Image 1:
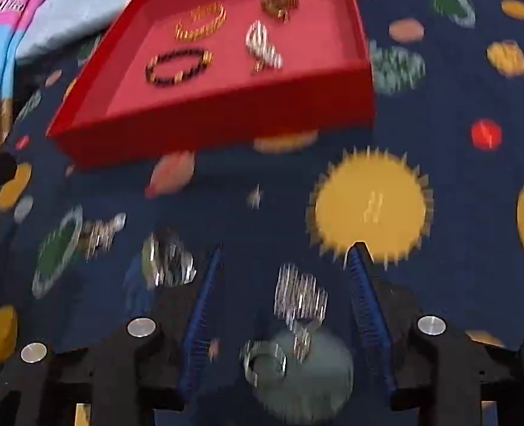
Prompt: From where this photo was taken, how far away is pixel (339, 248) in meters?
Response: About 0.193 m from the camera.

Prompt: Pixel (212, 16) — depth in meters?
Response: Somewhere near 0.362 m.

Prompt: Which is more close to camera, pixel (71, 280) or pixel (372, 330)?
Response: The nearer one is pixel (372, 330).

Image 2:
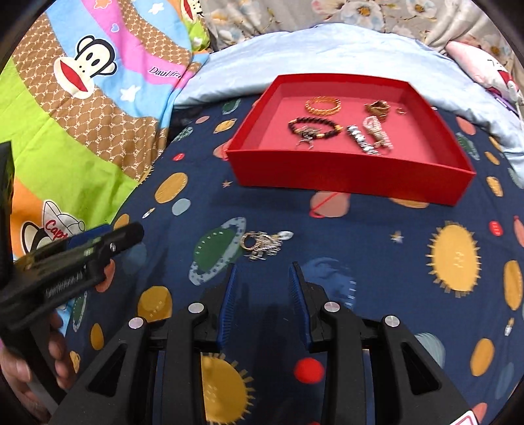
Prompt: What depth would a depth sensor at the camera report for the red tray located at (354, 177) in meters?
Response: Roughly 0.161 m.

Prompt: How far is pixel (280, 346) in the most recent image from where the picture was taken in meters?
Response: I'd estimate 0.125 m.

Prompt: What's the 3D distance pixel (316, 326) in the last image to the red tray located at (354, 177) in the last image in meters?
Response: Looks like 0.135 m.

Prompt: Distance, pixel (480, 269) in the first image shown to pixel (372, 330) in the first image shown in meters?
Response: The distance is about 0.116 m.

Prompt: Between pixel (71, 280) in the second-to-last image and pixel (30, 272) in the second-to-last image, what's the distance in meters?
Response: Roughly 0.052 m in a straight line.

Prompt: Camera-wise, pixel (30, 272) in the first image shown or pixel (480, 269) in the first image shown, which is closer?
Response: Pixel (480, 269) in the first image shown, I think.

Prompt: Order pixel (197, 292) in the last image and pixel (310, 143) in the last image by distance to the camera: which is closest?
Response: Pixel (197, 292) in the last image is closer.

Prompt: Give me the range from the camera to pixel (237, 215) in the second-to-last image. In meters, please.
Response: Depth: 0.223 m.

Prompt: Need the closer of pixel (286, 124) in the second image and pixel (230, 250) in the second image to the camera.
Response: Pixel (230, 250) in the second image is the nearer one.

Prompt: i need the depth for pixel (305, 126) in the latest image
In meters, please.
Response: It's roughly 0.255 m from the lens.

